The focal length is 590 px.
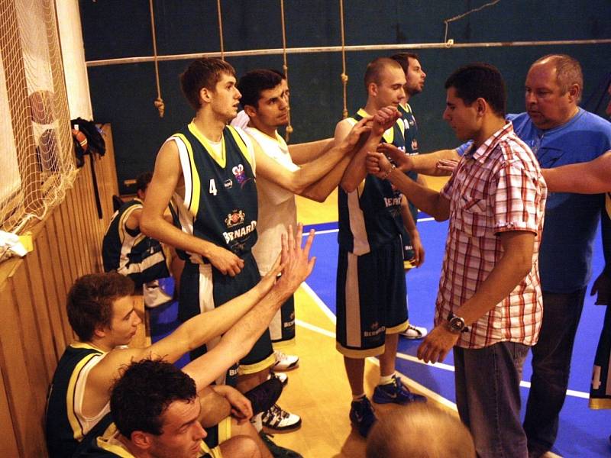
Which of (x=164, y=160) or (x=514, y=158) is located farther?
(x=164, y=160)

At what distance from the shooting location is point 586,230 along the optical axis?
2729 millimetres

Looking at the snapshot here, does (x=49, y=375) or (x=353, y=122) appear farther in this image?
(x=353, y=122)

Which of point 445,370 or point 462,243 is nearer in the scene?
point 462,243

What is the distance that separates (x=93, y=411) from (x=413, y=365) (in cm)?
239

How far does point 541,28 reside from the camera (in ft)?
33.5

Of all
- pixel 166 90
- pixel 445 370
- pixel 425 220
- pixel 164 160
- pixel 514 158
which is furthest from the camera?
pixel 166 90

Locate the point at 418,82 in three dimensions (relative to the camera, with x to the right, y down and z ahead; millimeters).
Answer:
(884, -1154, 4664)

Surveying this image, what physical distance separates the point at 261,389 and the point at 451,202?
1282 mm

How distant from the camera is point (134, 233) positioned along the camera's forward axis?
4.25 m

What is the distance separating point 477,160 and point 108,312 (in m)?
1.50

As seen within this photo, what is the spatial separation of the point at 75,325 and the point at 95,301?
114mm

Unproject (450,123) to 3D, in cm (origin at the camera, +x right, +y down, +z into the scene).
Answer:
(58, -43, 240)

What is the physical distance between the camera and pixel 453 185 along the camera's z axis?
2.50 m

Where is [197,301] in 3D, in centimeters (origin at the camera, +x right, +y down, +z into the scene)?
(-50, 34, 274)

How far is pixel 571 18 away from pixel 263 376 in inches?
381

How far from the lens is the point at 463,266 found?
2.33 meters

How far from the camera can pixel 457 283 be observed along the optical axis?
237 centimetres

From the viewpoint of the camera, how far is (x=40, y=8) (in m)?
3.90

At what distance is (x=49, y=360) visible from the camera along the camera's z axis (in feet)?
8.01

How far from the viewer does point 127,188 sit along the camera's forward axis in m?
9.00

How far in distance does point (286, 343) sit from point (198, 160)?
133 cm

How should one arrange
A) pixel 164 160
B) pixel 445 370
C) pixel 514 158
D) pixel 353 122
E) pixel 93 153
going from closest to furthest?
1. pixel 514 158
2. pixel 164 160
3. pixel 353 122
4. pixel 445 370
5. pixel 93 153
